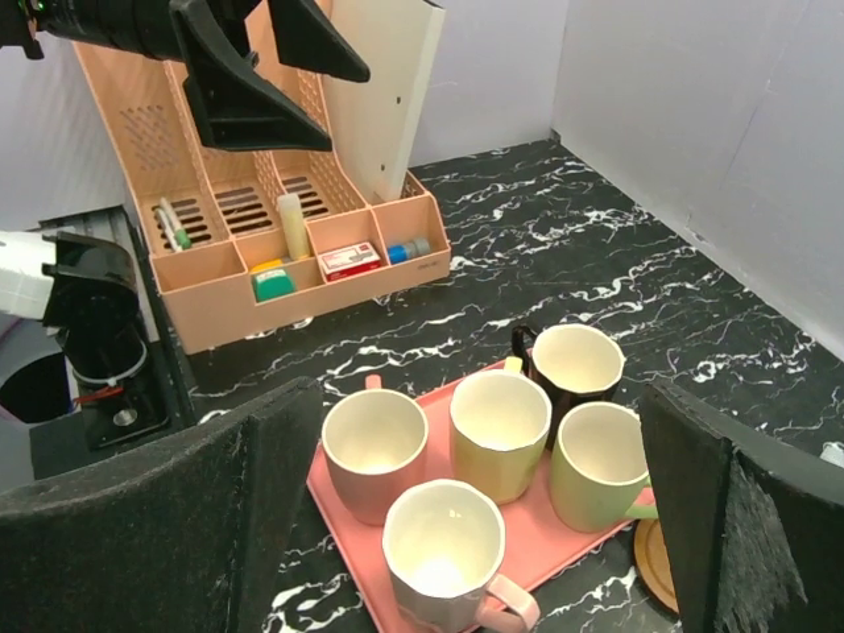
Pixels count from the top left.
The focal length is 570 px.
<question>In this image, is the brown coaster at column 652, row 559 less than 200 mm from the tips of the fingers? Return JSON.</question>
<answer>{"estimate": false}</answer>
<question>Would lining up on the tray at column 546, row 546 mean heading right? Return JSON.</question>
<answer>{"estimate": true}</answer>
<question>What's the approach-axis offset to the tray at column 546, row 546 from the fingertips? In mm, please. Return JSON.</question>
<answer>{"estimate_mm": 88}</answer>
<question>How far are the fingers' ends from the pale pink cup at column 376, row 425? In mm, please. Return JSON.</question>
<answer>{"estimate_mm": 363}</answer>
